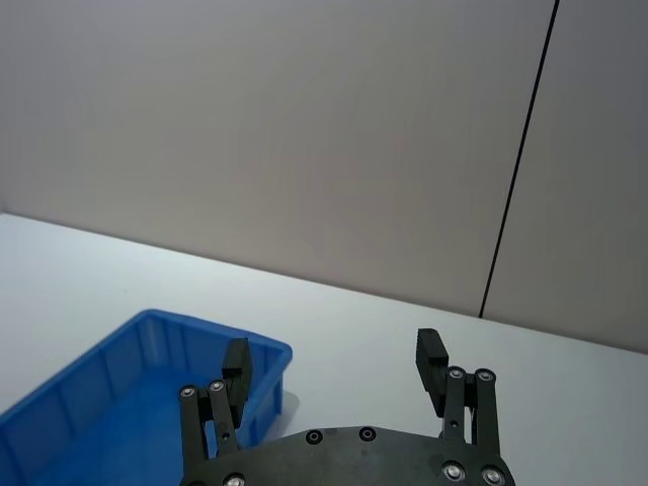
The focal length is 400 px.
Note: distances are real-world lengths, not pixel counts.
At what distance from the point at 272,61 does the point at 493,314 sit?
1.543ft

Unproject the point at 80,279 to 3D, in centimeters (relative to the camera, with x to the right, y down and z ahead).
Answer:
(-38.2, 5.8, 62.6)

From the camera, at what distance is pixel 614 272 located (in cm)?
49.1

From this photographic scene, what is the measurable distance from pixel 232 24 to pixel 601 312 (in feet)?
2.048

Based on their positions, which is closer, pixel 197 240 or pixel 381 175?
pixel 381 175

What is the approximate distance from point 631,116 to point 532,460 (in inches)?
14.55

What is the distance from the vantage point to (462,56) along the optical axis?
0.462m

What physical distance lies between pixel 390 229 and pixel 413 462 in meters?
0.491

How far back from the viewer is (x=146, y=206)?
0.718 m

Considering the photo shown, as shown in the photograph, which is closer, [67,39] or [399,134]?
[399,134]

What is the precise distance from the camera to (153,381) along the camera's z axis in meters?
0.430

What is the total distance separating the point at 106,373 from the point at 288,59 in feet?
1.426

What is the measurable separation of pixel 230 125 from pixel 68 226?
451mm

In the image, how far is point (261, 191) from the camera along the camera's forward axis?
625 millimetres

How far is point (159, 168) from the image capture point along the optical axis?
676 millimetres

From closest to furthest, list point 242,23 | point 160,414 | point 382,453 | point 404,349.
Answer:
point 382,453 < point 160,414 < point 404,349 < point 242,23

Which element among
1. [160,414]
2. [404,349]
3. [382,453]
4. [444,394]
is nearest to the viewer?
[382,453]

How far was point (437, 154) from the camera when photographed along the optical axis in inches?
20.19

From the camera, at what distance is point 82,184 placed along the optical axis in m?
0.751

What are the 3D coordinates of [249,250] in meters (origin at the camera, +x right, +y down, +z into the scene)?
(-0.123, 0.012, 0.676)

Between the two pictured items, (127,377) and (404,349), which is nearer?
(127,377)

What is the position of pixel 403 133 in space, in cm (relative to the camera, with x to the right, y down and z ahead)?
(10.6, -14.4, 51.8)

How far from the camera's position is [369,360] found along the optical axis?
0.482 meters
